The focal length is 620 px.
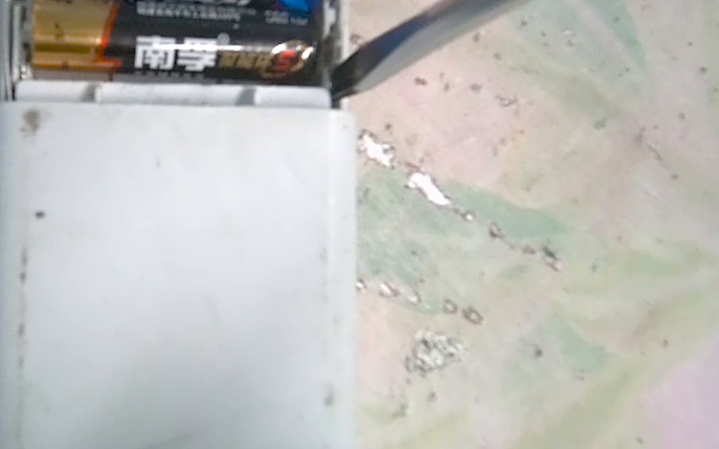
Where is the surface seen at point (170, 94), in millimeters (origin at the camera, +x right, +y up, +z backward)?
(-26, 17, -82)

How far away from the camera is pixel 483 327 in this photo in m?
0.13

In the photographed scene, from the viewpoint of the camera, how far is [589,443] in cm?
13.9

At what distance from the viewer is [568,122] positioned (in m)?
0.13

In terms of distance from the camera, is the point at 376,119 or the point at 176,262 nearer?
the point at 176,262

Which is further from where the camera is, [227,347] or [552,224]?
[552,224]

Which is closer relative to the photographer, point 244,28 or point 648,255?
point 244,28

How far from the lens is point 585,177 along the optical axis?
13.5 centimetres

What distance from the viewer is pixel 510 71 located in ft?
0.42

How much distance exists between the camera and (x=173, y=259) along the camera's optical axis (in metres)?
0.08

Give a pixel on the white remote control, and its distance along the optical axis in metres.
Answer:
(166, 303), 0.081 metres

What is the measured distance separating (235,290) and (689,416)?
0.10 metres

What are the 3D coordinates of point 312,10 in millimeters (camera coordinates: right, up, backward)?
(-7, 29, -93)

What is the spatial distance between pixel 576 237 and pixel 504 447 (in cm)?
3.8

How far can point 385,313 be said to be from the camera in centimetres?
11.9

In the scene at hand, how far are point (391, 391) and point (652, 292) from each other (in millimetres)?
56

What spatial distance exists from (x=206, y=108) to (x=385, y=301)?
51mm

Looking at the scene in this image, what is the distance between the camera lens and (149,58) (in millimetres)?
83
